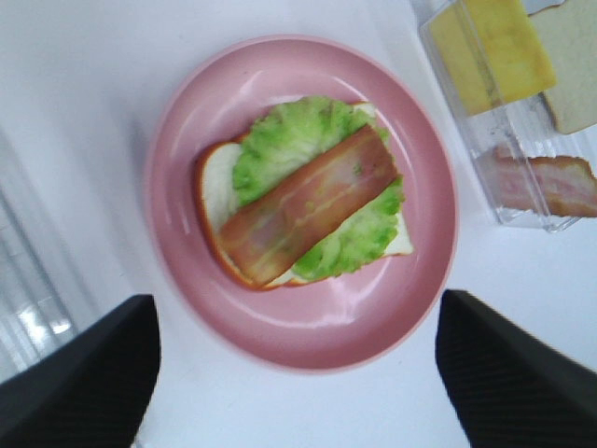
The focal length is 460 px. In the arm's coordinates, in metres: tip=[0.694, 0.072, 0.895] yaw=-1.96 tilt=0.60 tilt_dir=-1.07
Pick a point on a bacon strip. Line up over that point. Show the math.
Bacon strip: pixel (276, 228)
Spot straight below the gripper: (185, 280)
Gap right in the picture ≈ 0.048 m
Gap up in the picture ≈ 0.030 m
Picture right, in the arm's axes = (cos(yaw), sin(yaw)) = (cos(-1.96), sin(-1.96)) = (-0.379, -0.925)
Picture up, in the arm's axes = (-sin(yaw), cos(yaw)) = (0.925, -0.379)
Move = gap right * picture right + gap up * picture up = 0.048 * (-0.379, -0.925) + 0.030 * (0.925, -0.379) = (0.010, -0.056) m
New position = tip + move = (0.694, 0.072) + (0.010, -0.056) = (0.704, 0.016) m
Length of the move = sqrt(0.010^2 + (-0.056)^2) = 0.057 m
Lined up to begin with (within 0.02 m)? 0.057 >= 0.02, so no
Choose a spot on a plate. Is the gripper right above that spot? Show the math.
Plate: pixel (332, 322)
Spot straight below the gripper: (185, 280)
Gap right in the picture ≈ 0.099 m
Gap up in the picture ≈ -0.030 m
Picture right, in the arm's axes = (cos(yaw), sin(yaw)) = (cos(-1.96), sin(-1.96)) = (-0.379, -0.925)
Picture up, in the arm's axes = (-sin(yaw), cos(yaw)) = (0.925, -0.379)
Move = gap right * picture right + gap up * picture up = 0.099 * (-0.379, -0.925) + (-0.030) * (0.925, -0.379) = (-0.065, -0.080) m
New position = tip + move = (0.694, 0.072) + (-0.065, -0.080) = (0.629, -0.008) m
Length of the move = sqrt((-0.065)^2 + (-0.080)^2) = 0.103 m
Lined up (within 0.02 m)? 0.103 >= 0.02, so no
